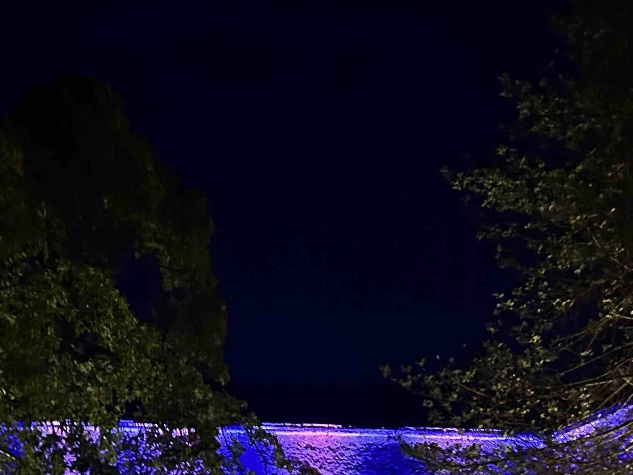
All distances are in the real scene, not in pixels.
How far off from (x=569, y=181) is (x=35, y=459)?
6484 mm

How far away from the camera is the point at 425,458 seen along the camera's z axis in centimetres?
1175

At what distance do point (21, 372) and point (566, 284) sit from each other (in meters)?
5.91

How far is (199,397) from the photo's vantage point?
35.9 ft

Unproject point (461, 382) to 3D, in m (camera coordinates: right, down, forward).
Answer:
(1.64, 1.67, 11.34)

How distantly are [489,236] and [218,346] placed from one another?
4.53m

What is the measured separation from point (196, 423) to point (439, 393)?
285cm

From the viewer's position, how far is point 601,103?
11364mm

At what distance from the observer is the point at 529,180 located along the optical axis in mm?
11654

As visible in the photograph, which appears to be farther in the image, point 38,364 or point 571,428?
point 571,428

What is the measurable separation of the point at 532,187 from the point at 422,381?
2.54 metres

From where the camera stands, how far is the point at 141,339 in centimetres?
1038

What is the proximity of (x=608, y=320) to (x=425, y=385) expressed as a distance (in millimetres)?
2259

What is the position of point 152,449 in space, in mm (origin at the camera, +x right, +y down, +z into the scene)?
(-2172, 2814, 12723)

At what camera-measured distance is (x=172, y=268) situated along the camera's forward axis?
12328 millimetres

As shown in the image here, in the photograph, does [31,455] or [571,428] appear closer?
[31,455]

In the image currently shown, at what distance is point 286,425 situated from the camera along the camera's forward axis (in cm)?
2234

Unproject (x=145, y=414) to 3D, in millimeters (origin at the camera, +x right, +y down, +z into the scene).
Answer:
(-1984, 2052, 11161)

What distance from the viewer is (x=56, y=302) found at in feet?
31.5

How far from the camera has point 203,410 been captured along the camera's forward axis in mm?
10975
